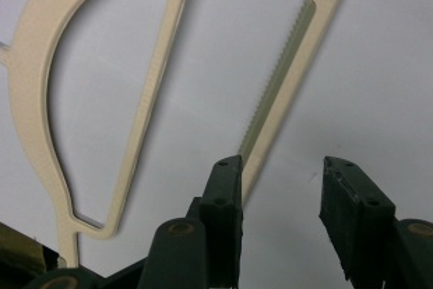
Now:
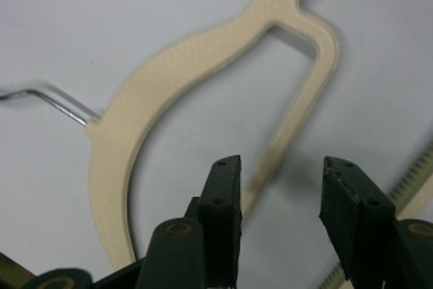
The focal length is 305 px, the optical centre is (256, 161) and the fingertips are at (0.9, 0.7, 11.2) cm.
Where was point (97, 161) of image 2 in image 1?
[15, 86]
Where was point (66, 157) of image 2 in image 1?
out of view
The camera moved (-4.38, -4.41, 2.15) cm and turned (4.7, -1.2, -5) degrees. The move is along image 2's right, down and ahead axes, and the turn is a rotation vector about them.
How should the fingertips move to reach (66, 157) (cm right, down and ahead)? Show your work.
Match in image 1: out of view, so can't triangulate
Estimated depth: about 13.8 cm
Right of the camera = (x - centre x) * depth / focal length = (66 - 256) * 13.8 / 305 = -8.6 cm
Down from the camera = (y - centre y) * depth / focal length = (157 - 161) * 13.8 / 305 = -0.2 cm
Offset = (right, down, depth) - fingertips = (-8.6, -0.2, 13.8) - (0.9, 0.7, 11.2) = (-9.5, -0.9, 2.6) cm
Between the fingers? no
